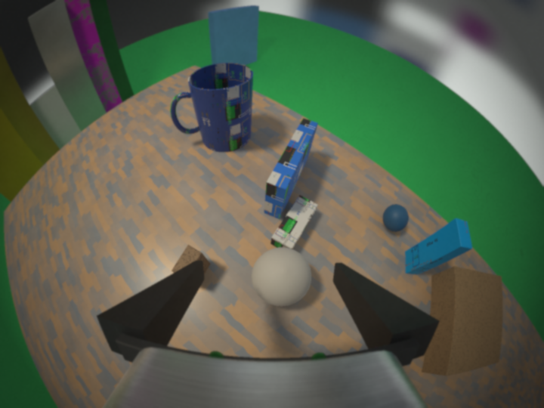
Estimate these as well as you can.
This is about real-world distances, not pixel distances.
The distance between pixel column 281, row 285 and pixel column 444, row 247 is 202 mm.
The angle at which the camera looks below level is 60°.
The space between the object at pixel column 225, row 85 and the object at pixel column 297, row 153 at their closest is 84 mm.
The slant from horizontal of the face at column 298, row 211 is 0°.
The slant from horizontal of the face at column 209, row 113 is 89°.
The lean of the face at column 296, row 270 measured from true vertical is 69°.
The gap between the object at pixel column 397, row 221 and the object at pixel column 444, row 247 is 31 mm.
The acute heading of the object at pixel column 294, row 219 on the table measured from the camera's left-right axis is 58°.
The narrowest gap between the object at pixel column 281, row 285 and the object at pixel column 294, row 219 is 6 mm.
